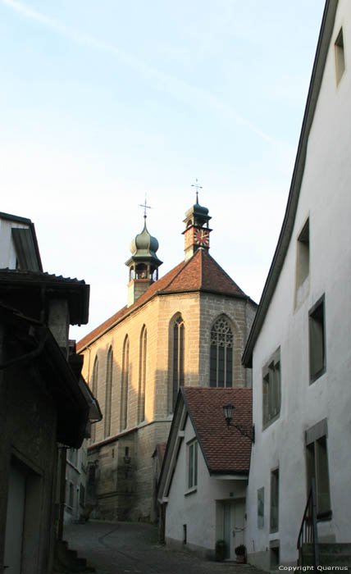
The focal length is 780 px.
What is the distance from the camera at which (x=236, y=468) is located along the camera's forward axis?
66.3 feet

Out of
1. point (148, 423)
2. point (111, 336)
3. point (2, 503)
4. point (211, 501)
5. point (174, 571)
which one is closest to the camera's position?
point (2, 503)

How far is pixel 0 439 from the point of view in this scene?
8.04 m

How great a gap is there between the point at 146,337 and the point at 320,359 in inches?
1400

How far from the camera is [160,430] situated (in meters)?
44.0

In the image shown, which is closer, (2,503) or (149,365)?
(2,503)

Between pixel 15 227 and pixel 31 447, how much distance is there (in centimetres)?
1178

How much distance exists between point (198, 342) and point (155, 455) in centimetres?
691

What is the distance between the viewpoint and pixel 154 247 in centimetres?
6475

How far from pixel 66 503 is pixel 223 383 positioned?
14405mm

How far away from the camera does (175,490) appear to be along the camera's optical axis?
25266 mm

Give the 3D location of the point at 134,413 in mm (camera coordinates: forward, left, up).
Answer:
(47812, 2502, -7808)

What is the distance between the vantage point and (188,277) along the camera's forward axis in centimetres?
4834

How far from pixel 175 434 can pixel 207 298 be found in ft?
71.5

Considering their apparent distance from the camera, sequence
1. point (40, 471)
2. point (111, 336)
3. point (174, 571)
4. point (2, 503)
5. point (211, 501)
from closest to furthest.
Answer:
point (2, 503), point (40, 471), point (174, 571), point (211, 501), point (111, 336)

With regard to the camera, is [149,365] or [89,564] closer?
[89,564]

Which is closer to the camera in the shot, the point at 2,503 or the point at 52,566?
the point at 2,503

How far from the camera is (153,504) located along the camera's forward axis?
42406mm

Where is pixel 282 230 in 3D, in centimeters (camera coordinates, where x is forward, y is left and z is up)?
(1672, -231, 123)

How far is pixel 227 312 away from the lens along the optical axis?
46.7m

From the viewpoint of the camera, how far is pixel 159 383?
1785 inches

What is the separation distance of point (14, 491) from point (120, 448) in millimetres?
38627

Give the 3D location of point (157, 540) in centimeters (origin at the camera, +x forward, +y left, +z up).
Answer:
(2753, 63, -901)
